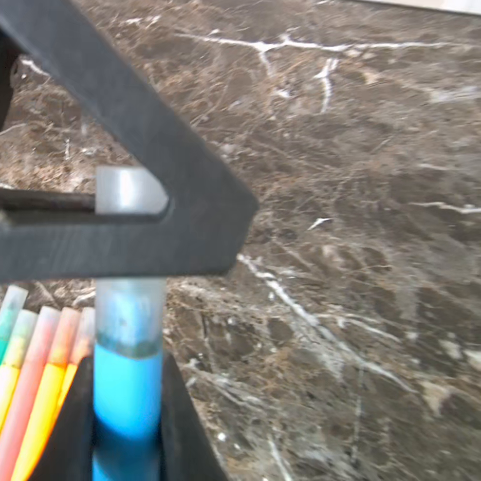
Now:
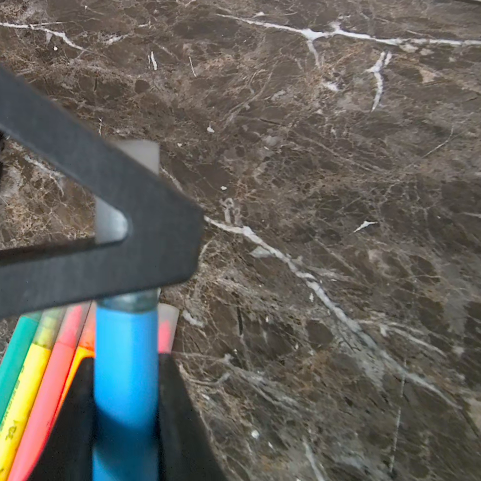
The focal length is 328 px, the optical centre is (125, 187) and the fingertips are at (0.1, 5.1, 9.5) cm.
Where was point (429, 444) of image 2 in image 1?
[389, 431]
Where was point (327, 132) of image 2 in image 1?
[281, 137]
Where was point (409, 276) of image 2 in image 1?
[362, 267]
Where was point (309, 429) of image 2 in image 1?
[273, 426]
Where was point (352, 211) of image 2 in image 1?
[306, 210]
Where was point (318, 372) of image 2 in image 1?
[280, 369]
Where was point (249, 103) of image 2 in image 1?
[207, 115]
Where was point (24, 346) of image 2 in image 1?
out of view
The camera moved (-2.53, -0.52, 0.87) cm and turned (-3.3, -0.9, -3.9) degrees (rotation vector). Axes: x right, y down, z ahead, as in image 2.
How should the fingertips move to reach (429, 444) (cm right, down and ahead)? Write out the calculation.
Same point in image 1: (389, 431)
Lens distortion: small
With the camera's turn undone = (389, 431) rotated by (3.3, 0.9, 3.9) degrees = (370, 422)
Parallax in x = 370 − 429 = -59 px
Pixels from centre = 370 − 125 = 245 px
Depth = (focal length × move right − pixels from centre × move ahead) / parallax = (328 × (-2.53) − 245 × 0.87) / (-59) = (-829.84 − 213.15) / (-59) = -1042.99 / (-59) = 17.7 cm
Right of the camera ≈ 16.5 cm
Down from the camera ≈ 13.0 cm
From the fingertips = (right, down, depth) − fingertips = (16.5, 13.0, 17.7) − (0.1, 5.1, 9.5) = (16.4, 7.9, 8.2) cm
Would the fingertips close on that exact spot? no
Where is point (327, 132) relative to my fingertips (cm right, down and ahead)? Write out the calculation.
Same point in image 1: (281, 137)
Lens distortion: small
With the camera's turn undone = (281, 137) rotated by (3.3, 0.9, 3.9) degrees = (293, 128)
Parallax in x = 293 − 327 = -34 px
Pixels from centre = 293 − 125 = 168 px
Depth = (focal length × move right − pixels from centre × move ahead) / parallax = (328 × (-2.53) − 168 × 0.87) / (-34) = (-829.84 − 146.16) / (-34) = -976 / (-34) = 28.7 cm
Right of the camera ≈ 17.7 cm
Down from the camera ≈ -4.5 cm
From the fingertips = (right, down, depth) − fingertips = (17.7, -4.5, 28.7) − (0.1, 5.1, 9.5) = (17.6, -9.6, 19.2) cm
Would the fingertips close on that exact spot? no
